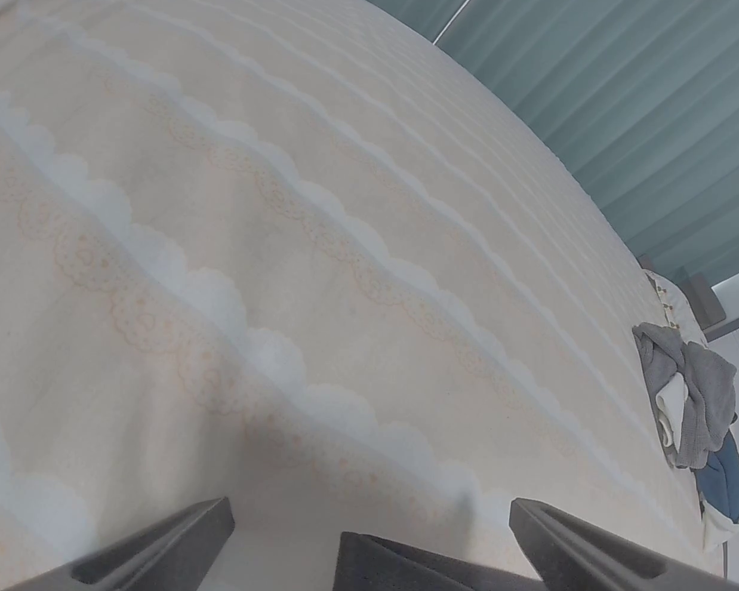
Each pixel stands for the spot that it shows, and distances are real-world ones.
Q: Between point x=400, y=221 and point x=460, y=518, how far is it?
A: 0.144m
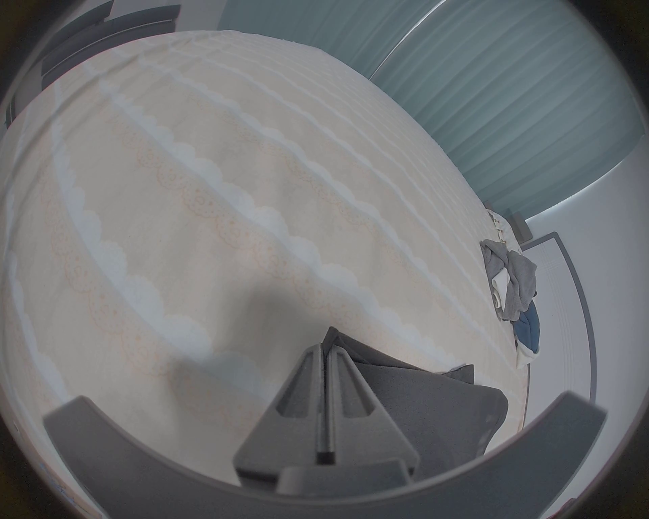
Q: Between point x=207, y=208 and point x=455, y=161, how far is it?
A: 1.592m
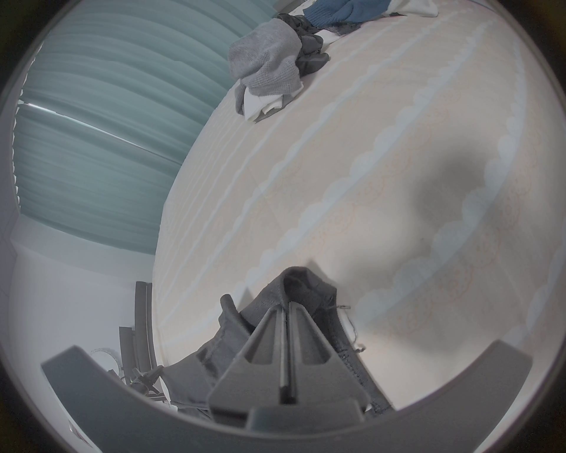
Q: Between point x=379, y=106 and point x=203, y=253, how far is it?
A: 0.318m
